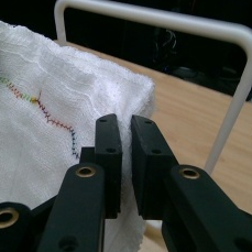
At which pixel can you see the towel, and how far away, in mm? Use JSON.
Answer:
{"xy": [37, 144], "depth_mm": 138}

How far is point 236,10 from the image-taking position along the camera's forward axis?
1.352 metres

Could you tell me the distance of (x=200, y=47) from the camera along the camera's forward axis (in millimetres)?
1751

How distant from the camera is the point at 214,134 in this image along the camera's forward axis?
1.221 ft

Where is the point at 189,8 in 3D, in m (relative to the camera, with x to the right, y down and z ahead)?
(0.468, -0.875, 1.823)

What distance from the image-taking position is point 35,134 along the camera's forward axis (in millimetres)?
139

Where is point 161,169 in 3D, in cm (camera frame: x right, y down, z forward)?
(1.1, 1.4, 7.5)

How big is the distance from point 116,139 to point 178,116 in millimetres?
333

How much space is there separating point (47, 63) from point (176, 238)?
0.403 feet

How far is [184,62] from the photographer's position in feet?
6.671

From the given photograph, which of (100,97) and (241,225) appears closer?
(241,225)

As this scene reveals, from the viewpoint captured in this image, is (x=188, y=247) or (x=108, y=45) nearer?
(x=188, y=247)

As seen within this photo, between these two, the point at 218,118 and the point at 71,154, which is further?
the point at 218,118

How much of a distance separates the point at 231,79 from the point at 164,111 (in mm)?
1693

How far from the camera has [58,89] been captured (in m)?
0.142

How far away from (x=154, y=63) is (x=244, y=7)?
63.7 centimetres

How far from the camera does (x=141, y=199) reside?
8.0 centimetres

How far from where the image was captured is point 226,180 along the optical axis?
302 millimetres
